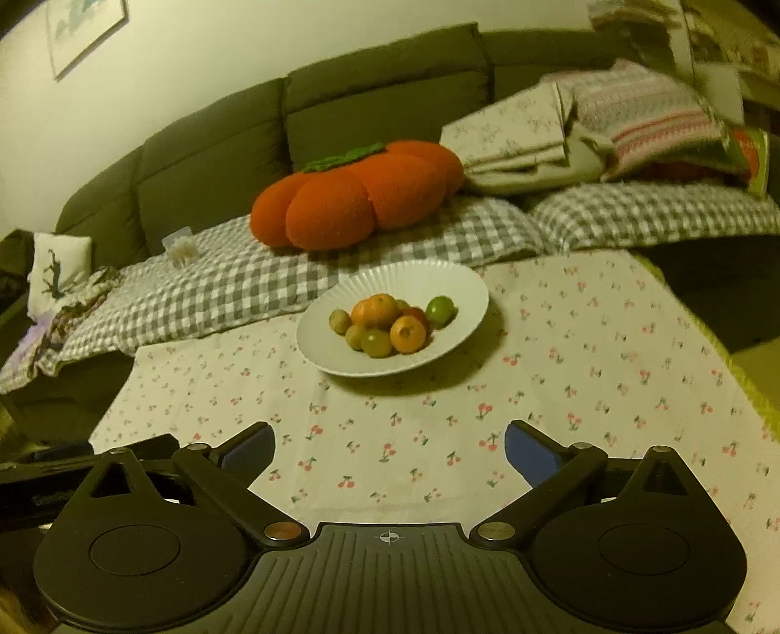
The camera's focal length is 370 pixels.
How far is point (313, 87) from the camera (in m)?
0.84
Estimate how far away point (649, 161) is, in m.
0.46
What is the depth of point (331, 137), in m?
0.87
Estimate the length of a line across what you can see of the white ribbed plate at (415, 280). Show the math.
True span ~ 20.4 cm
Edges: (297, 342), (488, 295)
Span in the image = sqrt((488 - 297)**2 + (342 - 295)**2) = 197 px
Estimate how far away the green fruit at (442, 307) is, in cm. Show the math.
True span ~ 3.2 cm
Edges: (429, 321), (451, 299)
Span in the image = sqrt((451 - 429)**2 + (321 - 299)**2) = 31 px
Distance from the camera = focal length * true span / span in the image = 370 * 3.2 / 31 = 38.2 cm
